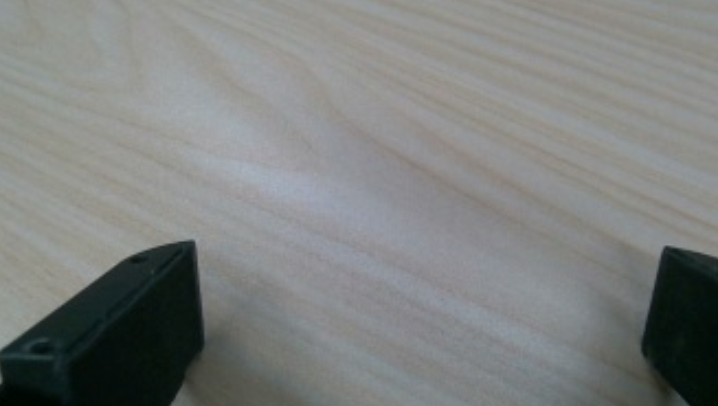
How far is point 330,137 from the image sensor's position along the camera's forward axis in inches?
4.89

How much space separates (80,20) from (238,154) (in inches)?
2.88

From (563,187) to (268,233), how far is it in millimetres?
71

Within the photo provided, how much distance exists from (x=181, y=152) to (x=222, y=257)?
3.3cm

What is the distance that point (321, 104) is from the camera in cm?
13.0

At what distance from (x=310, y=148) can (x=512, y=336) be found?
0.216 feet

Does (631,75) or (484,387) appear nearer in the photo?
(484,387)

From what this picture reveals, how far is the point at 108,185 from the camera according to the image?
0.12 m

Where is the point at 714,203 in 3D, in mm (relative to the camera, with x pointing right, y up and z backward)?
(86, 0, -111)

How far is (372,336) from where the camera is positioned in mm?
98

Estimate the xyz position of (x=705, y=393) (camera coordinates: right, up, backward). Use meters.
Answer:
(0.053, -0.029, -0.069)

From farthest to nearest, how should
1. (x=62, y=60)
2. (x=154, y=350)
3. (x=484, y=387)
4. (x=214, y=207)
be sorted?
(x=62, y=60) → (x=214, y=207) → (x=484, y=387) → (x=154, y=350)

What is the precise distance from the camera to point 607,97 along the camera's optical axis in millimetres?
129

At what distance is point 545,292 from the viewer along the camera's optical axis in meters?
0.10

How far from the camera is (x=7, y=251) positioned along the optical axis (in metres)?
0.11

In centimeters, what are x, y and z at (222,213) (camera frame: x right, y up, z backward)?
(-3.2, -0.3, -11.4)

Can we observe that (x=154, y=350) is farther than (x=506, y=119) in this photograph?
No

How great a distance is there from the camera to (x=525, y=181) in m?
0.12

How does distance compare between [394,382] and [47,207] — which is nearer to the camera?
[394,382]

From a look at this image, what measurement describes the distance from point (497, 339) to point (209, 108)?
0.305 feet

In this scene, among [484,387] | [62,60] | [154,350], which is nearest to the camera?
[154,350]

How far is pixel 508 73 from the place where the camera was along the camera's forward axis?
13.4cm

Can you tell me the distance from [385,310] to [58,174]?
88 millimetres
